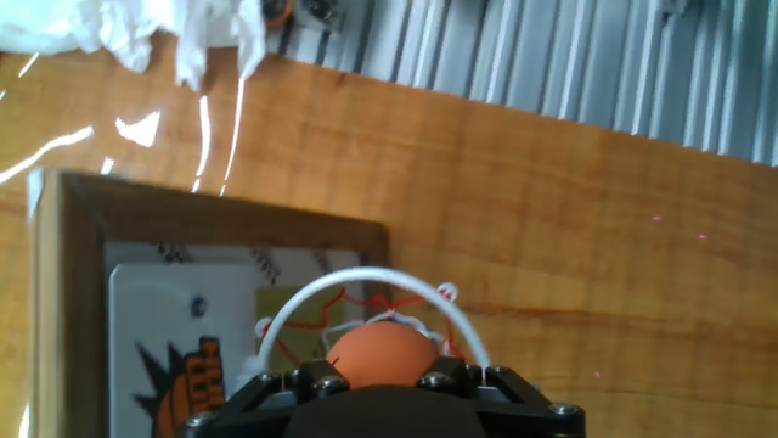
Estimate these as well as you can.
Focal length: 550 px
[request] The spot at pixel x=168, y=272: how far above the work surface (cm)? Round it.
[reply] 26 centimeters
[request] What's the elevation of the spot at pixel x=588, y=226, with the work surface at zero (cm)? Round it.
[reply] 0 centimeters
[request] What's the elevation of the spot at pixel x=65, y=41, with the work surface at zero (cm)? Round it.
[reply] 3 centimeters
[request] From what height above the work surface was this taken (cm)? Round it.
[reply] 55 centimeters
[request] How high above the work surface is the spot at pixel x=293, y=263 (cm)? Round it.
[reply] 14 centimeters
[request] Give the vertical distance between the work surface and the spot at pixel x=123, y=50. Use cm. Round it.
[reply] 2 centimeters
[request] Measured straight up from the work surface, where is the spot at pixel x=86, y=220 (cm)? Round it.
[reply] 30 centimeters
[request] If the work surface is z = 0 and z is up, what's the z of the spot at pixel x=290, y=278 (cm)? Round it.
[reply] 15 centimeters
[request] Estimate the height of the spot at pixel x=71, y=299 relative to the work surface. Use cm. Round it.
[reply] 31 centimeters
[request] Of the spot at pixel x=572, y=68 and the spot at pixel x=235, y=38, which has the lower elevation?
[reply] the spot at pixel x=572, y=68
